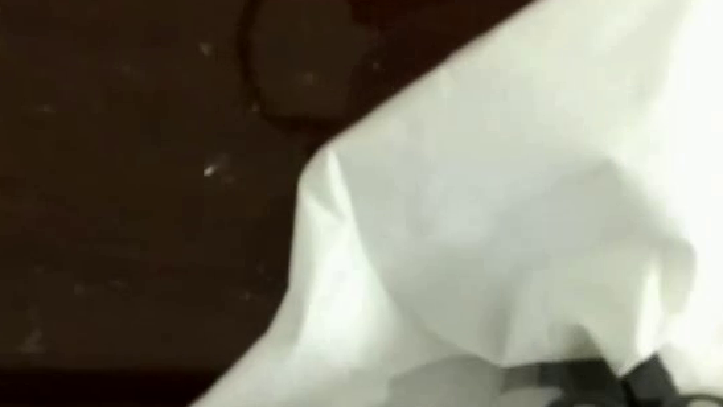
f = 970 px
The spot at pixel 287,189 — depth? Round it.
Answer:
roughly 18 centimetres
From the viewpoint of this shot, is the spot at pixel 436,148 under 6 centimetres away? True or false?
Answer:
false
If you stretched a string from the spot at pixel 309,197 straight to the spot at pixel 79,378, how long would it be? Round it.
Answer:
roughly 8 centimetres
